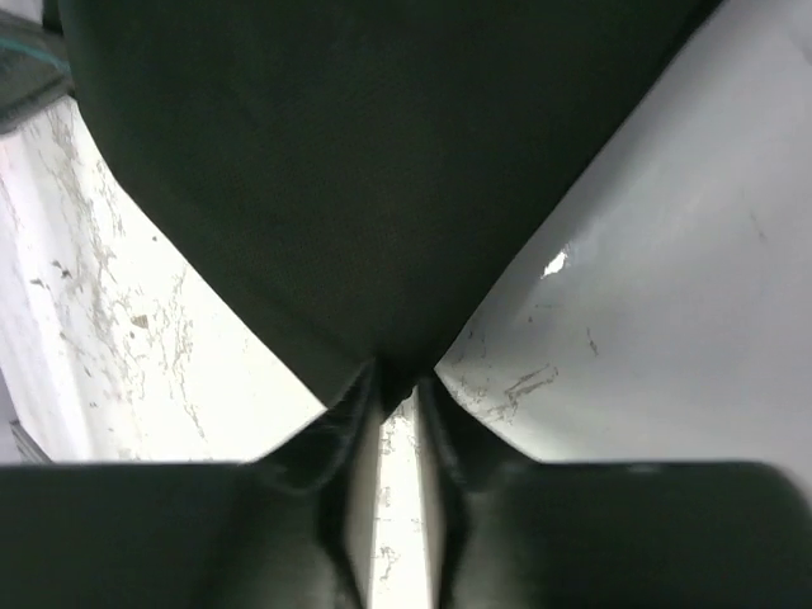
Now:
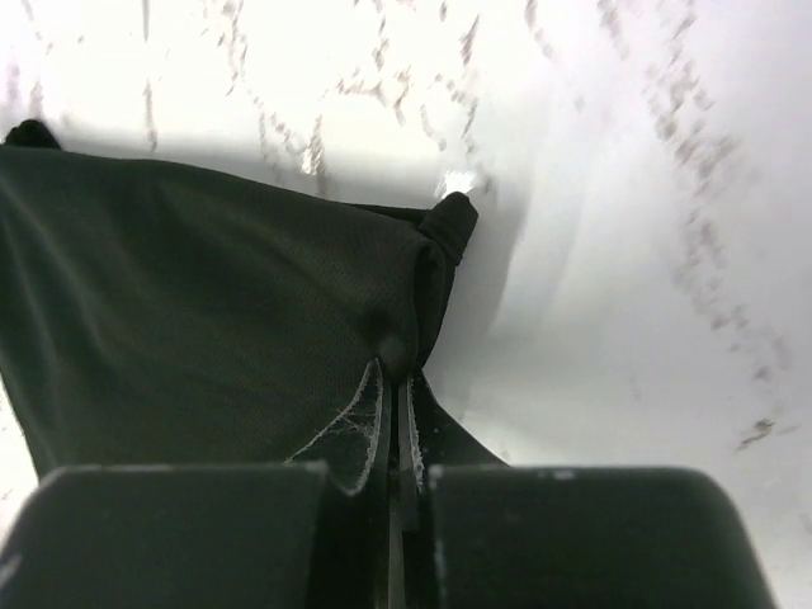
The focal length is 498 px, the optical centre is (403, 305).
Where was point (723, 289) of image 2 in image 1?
out of view
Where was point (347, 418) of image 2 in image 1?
on the gripper
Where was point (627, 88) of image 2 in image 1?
out of view
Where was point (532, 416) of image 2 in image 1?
[622, 289]
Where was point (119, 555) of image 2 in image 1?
on the gripper
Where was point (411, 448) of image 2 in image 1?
on the gripper
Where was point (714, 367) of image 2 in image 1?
out of view
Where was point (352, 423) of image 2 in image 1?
on the gripper
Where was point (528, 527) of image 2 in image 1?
on the gripper
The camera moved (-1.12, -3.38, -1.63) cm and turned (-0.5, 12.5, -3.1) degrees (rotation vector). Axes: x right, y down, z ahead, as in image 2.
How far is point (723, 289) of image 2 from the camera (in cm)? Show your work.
Same point in image 1: out of view, so can't triangulate
Depth by eye: about 10.9 cm
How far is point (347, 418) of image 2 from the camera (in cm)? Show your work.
Same point in image 1: it moves with the camera, so can't triangulate
Depth by eye: about 10.1 cm
